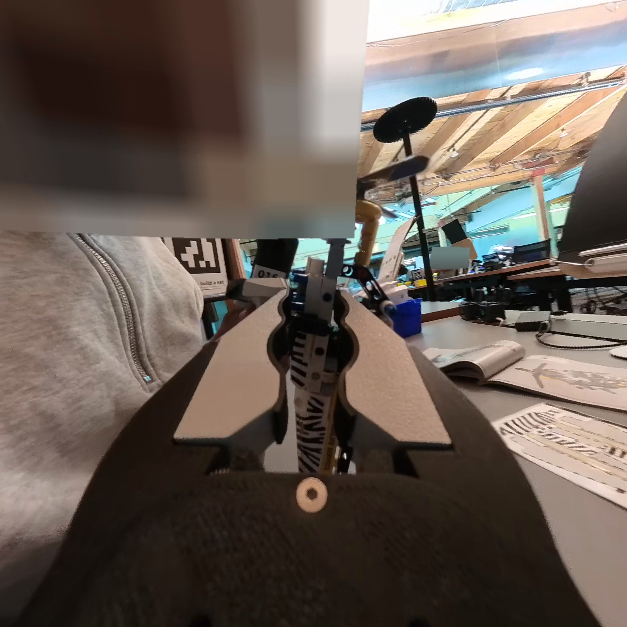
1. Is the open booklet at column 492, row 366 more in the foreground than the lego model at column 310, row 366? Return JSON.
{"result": false}
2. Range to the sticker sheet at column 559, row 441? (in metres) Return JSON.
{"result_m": 0.24}
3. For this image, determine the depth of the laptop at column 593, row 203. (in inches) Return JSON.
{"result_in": 16}
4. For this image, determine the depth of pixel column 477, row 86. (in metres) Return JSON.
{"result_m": 2.42}
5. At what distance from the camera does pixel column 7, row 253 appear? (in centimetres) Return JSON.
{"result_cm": 14}
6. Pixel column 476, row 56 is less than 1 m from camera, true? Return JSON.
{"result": false}
